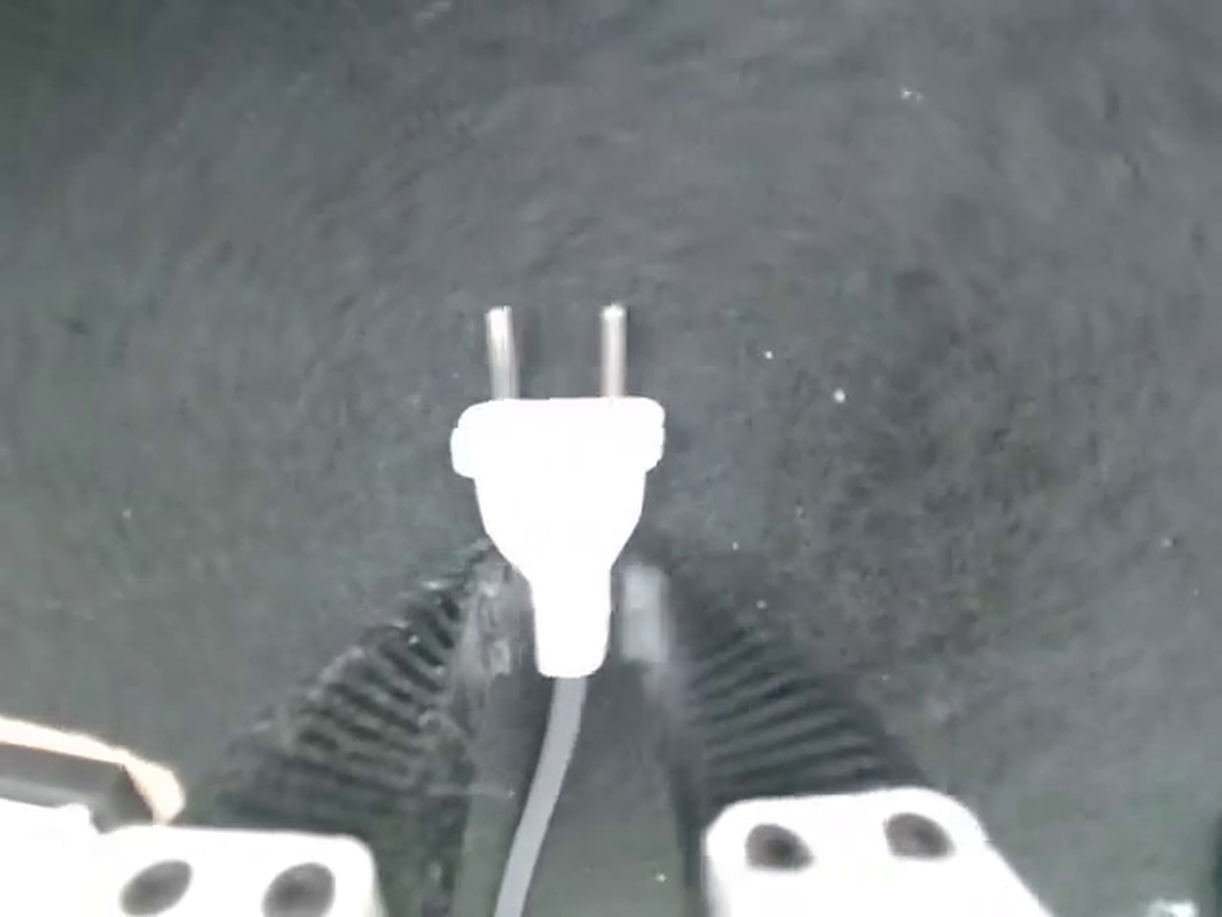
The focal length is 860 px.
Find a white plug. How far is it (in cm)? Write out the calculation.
Location: (558, 467)
Edges: (451, 454), (640, 506)
Size in pixels = √((640 - 451)² + (506 - 454)²) = 196 px
Real size ≈ 2.6 cm
Depth = focal length × real size / size in pixels = 860 × 2.6 / 196 = 11.4 cm
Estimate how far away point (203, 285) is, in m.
0.106
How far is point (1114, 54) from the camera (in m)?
0.101
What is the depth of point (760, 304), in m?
0.110
